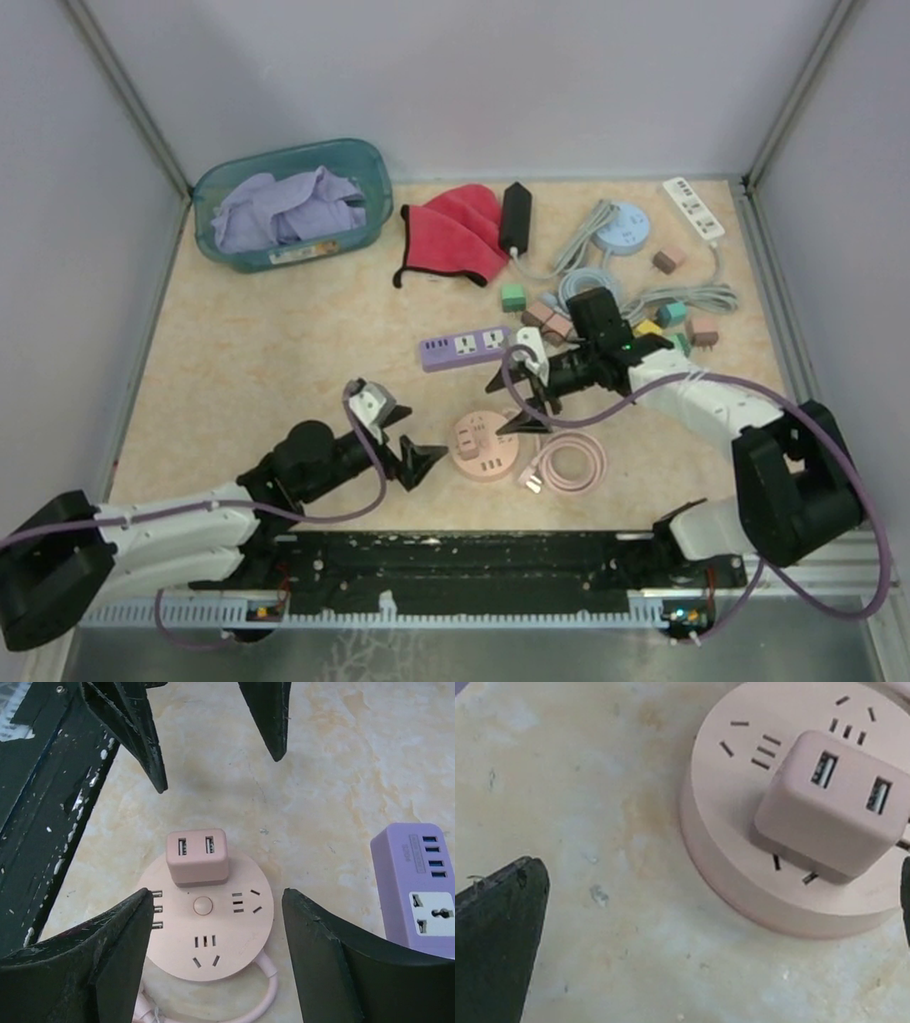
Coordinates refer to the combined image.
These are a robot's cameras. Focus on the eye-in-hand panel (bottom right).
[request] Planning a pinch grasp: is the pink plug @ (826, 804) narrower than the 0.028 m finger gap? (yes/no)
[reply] No.
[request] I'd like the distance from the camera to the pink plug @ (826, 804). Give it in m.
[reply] About 0.177 m.
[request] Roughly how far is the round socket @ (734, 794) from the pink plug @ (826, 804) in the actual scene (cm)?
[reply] About 5.4 cm.
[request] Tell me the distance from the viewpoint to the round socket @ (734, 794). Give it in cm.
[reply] About 22.5 cm.
